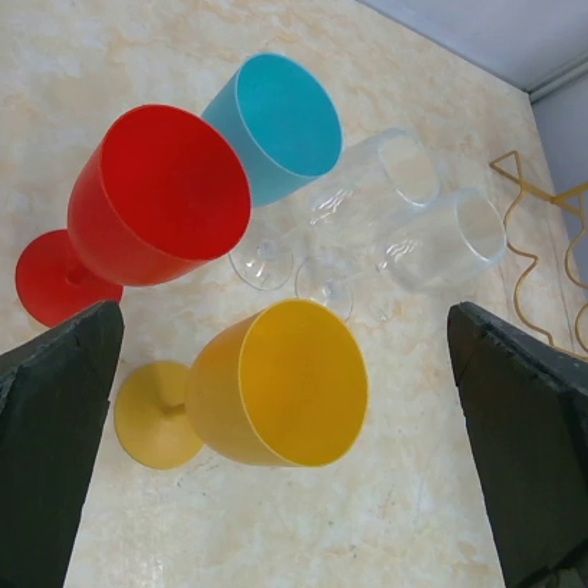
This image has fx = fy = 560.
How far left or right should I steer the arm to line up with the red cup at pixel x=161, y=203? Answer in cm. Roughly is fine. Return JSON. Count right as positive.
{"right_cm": -7}
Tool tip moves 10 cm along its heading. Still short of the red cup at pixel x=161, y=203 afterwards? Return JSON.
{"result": true}
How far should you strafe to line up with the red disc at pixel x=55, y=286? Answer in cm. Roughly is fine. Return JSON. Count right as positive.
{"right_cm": -16}
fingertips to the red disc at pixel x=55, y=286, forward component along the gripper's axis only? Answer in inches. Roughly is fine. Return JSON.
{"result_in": 6}
